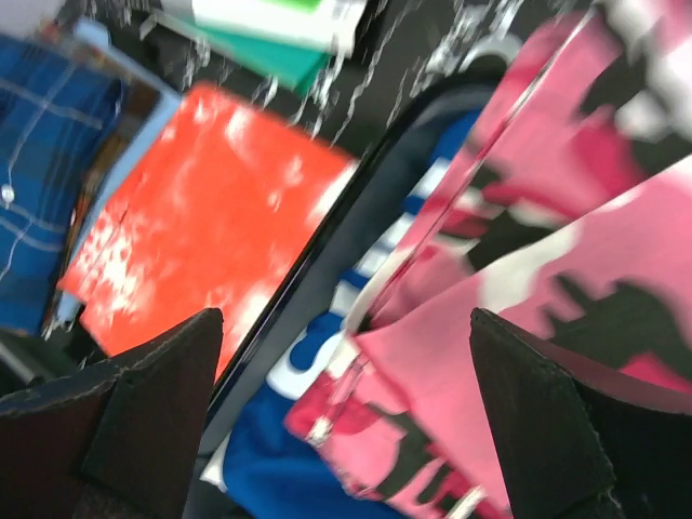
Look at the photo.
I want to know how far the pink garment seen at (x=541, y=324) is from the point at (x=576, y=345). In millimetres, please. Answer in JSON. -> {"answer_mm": 18}
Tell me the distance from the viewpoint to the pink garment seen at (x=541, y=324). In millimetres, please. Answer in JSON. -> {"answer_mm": 206}
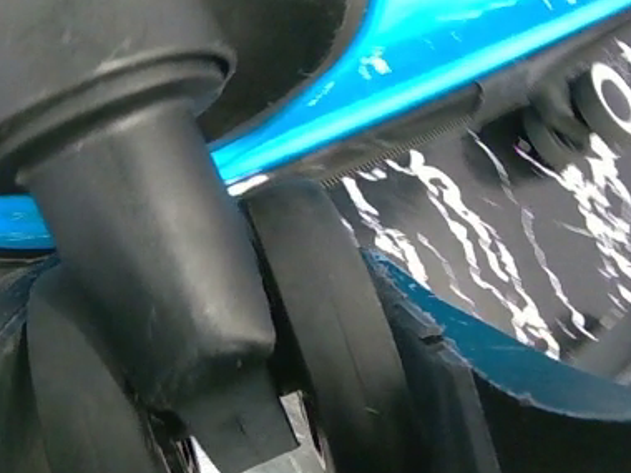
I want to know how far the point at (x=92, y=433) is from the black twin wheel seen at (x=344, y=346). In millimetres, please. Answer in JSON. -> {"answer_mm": 35}
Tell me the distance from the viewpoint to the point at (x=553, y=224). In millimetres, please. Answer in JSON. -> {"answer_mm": 429}
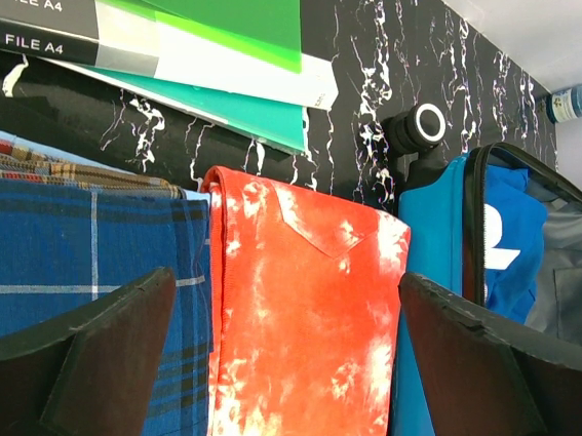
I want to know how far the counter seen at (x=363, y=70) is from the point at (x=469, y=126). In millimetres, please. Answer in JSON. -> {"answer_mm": 248}
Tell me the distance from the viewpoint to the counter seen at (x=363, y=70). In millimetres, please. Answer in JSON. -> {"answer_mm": 493}
